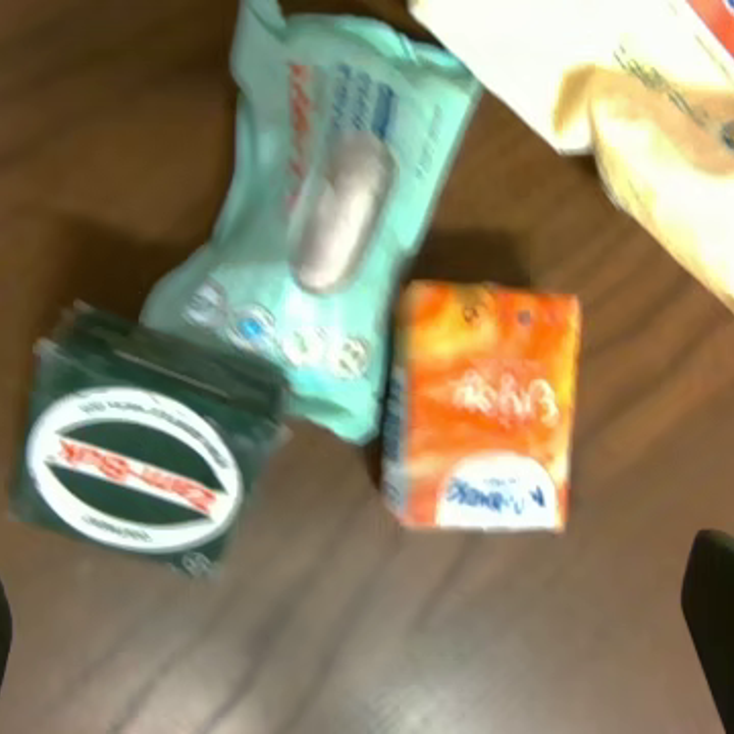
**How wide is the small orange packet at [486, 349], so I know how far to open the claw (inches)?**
Close to 2.1 in.

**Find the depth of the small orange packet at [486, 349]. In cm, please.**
19.2 cm.

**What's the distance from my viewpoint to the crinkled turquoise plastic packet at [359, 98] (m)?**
0.176 m from the camera.

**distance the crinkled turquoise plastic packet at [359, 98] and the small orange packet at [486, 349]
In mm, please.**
I get 78 mm.

